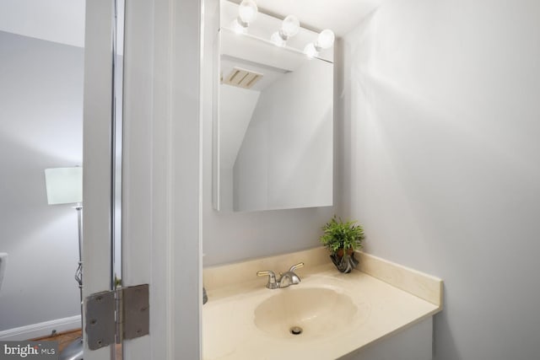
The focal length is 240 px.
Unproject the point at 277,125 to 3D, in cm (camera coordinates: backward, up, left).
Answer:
(-113, 26, -3)

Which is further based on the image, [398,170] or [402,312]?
[398,170]

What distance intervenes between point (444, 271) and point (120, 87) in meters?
1.15

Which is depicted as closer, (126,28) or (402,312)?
(126,28)

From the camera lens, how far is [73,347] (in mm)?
425

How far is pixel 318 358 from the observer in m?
0.62

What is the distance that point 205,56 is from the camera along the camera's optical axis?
1.04m

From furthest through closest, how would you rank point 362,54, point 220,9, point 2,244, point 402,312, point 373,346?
point 362,54
point 220,9
point 402,312
point 373,346
point 2,244

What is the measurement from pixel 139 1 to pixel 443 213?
110cm

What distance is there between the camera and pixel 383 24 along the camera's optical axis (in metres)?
1.10

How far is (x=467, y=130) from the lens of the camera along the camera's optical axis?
0.83 meters

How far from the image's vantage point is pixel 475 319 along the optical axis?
81 cm

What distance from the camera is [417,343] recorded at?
32.7 inches

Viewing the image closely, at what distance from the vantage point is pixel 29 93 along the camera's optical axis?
0.41 m

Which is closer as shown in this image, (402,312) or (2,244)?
(2,244)

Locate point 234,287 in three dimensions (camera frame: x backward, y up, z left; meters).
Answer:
(-1.05, -0.48, 0.16)

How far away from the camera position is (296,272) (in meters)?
1.21

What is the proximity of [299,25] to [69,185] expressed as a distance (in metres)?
1.25

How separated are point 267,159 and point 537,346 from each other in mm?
1068

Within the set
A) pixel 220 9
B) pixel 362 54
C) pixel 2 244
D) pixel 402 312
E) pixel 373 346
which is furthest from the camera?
pixel 362 54

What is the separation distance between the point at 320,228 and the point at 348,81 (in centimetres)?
82

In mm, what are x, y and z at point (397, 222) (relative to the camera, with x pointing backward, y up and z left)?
(-1051, -187, -567)

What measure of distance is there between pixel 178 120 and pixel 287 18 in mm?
914
